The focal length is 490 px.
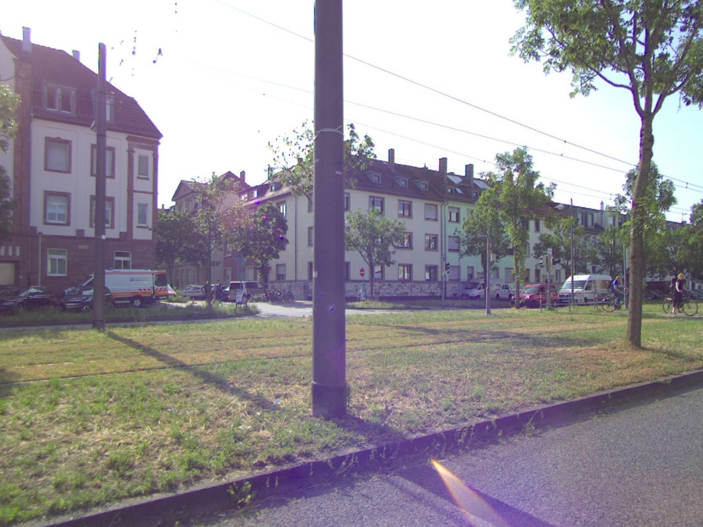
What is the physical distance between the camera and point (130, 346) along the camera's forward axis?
9.48 meters

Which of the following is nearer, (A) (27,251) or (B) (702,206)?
(A) (27,251)

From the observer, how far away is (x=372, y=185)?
47.5 meters

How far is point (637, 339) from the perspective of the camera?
448 inches

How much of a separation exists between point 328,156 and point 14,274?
34.5 meters

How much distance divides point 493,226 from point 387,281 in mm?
11748

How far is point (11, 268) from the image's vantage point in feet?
101

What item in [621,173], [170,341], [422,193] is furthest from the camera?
[422,193]

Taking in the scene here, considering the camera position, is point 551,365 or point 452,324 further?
point 452,324

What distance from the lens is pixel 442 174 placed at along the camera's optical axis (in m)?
59.5

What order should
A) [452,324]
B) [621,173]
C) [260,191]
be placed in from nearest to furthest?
[452,324] < [621,173] < [260,191]

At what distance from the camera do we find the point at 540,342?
10.6m

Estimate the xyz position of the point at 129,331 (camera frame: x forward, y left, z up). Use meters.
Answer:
(12.46, 5.89, -1.74)

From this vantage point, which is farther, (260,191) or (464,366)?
(260,191)

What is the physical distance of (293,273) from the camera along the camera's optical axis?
4747 centimetres

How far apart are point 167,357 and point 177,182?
71843 millimetres

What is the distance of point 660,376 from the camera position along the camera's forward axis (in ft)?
23.3

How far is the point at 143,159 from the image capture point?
113ft

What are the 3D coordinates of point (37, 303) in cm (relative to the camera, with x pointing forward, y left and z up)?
(2065, 1407, -170)

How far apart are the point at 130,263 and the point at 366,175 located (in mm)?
24858

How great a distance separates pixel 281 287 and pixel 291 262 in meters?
3.16

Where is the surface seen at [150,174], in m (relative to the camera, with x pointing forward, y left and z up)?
(34.64, 14.72, 6.28)

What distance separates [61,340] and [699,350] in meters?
13.0
